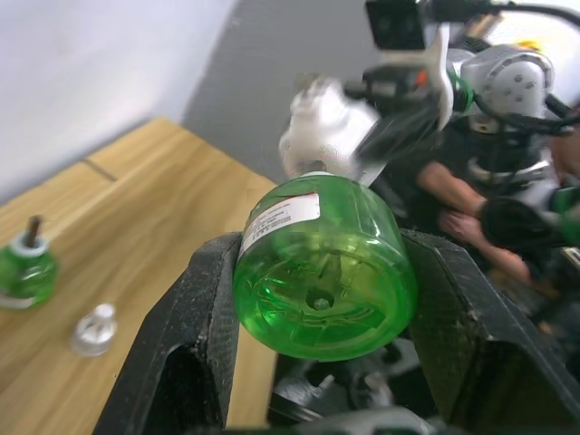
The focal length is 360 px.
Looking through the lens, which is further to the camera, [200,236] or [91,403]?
[200,236]

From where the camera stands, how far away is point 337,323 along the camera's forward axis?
0.089 m

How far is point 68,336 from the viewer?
264mm

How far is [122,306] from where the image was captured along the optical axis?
12.01 inches

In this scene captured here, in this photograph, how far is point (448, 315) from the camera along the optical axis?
2.65 inches

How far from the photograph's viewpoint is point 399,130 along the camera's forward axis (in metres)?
0.193

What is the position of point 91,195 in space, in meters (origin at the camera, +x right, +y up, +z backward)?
(-0.215, 0.021, -0.389)

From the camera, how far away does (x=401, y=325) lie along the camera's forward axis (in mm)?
84

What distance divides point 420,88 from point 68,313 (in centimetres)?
30.3

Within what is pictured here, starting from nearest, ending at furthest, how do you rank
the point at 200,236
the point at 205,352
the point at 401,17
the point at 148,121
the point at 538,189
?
the point at 205,352 < the point at 401,17 < the point at 538,189 < the point at 200,236 < the point at 148,121

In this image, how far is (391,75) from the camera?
23.2 centimetres

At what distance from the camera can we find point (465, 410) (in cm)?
6.5

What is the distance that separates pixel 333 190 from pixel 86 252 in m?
0.311

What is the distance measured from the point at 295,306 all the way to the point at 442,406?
1.46 inches

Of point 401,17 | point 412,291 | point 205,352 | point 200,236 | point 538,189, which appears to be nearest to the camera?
point 205,352

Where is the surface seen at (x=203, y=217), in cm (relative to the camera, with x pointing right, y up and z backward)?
(-11.1, -0.3, -46.2)

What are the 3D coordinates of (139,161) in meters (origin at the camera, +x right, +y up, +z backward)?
(-0.203, 0.071, -0.483)

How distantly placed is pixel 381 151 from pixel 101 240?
287 mm

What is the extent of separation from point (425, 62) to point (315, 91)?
8.8 centimetres

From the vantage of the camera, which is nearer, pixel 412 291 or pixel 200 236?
pixel 412 291

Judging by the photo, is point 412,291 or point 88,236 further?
point 88,236

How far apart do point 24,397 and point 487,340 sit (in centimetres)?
27.5

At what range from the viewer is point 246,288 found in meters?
0.084
